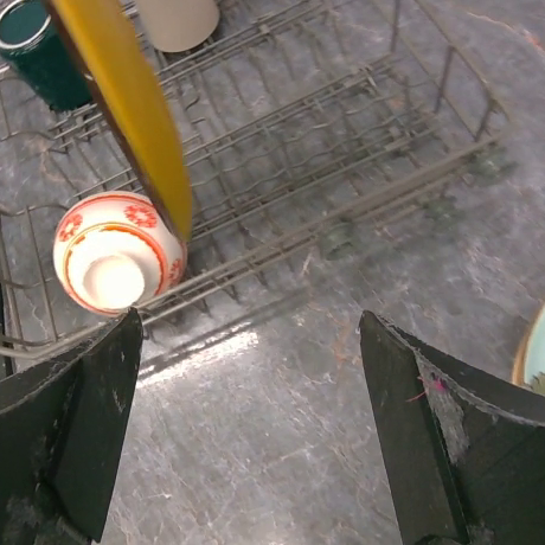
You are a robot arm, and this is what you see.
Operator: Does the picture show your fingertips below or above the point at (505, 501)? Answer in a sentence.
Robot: The fingertips appear above the point at (505, 501) in the picture.
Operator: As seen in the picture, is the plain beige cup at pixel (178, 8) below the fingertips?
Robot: No.
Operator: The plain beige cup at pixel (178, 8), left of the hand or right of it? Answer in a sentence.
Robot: From the hand's current position, the plain beige cup at pixel (178, 8) is to the left.
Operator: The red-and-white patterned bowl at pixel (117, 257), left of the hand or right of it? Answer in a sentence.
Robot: From the hand's current position, the red-and-white patterned bowl at pixel (117, 257) is to the left.
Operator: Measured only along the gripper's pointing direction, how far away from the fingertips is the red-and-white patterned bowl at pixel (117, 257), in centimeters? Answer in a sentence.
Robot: For the fingertips to be even with the red-and-white patterned bowl at pixel (117, 257), the arm must advance 15.0 cm.
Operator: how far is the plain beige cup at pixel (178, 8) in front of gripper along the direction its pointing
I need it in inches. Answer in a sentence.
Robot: Moving straight along its axis, the tool tip reaches the level of the plain beige cup at pixel (178, 8) after 17.0 in.
